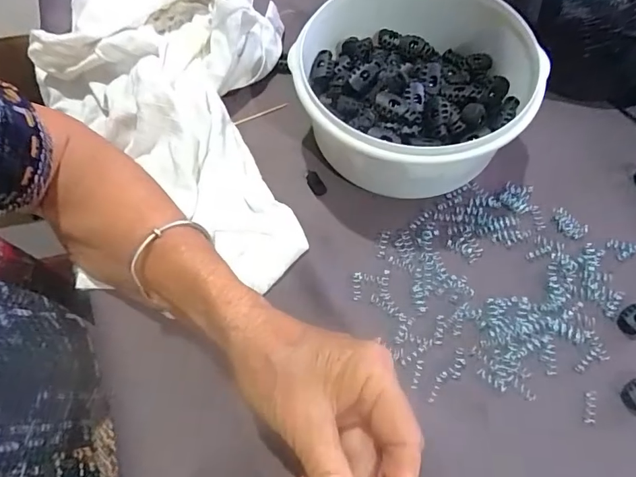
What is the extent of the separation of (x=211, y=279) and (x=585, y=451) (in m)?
0.236

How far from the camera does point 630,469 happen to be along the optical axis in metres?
0.247

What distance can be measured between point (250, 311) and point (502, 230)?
7.44 inches

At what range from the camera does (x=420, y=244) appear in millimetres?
309

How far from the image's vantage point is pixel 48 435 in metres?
0.245

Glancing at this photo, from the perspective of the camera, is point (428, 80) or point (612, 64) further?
point (612, 64)

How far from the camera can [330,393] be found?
0.715 ft

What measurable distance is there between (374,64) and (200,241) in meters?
0.173

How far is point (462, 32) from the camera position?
0.330 metres

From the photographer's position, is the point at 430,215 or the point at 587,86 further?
the point at 587,86

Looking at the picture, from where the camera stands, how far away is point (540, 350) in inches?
10.82

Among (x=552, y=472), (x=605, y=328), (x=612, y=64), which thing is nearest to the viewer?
(x=552, y=472)

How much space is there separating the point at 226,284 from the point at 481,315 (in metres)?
0.165

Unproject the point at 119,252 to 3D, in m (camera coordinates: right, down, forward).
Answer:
(-0.122, 0.009, 0.273)

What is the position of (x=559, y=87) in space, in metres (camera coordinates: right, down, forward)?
(0.205, -0.128, 0.363)

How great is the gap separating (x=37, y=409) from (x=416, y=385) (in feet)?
0.689

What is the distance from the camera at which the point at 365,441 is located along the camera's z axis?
0.763 ft

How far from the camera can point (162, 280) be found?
0.261 m

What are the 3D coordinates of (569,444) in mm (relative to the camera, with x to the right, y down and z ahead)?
(146, 119, 254)

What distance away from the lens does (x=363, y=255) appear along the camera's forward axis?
31.0cm

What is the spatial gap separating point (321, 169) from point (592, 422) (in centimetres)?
24.3

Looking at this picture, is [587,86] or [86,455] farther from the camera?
[587,86]

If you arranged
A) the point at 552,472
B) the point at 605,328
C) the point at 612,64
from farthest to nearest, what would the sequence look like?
the point at 612,64
the point at 605,328
the point at 552,472
